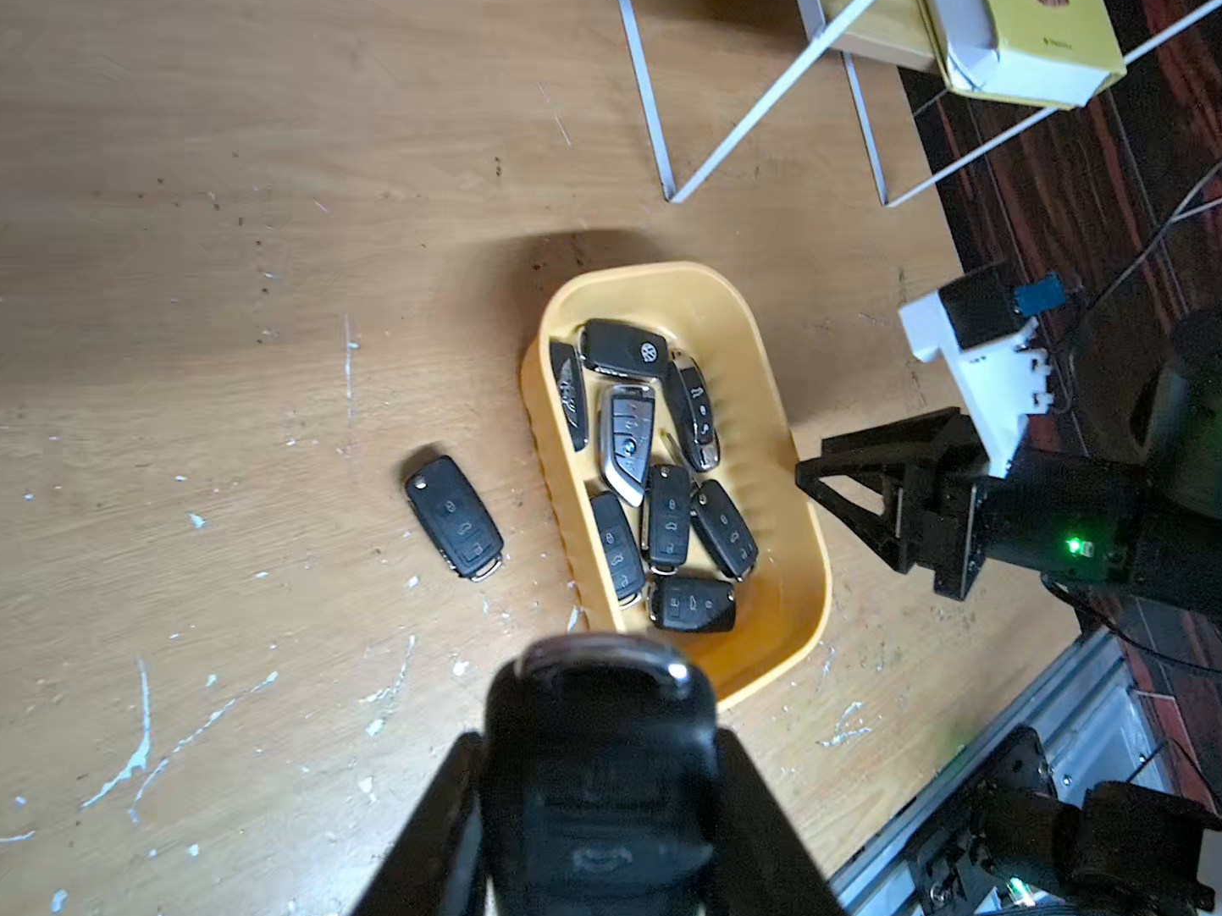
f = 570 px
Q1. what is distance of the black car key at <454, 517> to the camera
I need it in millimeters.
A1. about 321 mm

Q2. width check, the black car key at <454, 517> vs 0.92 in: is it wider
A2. yes

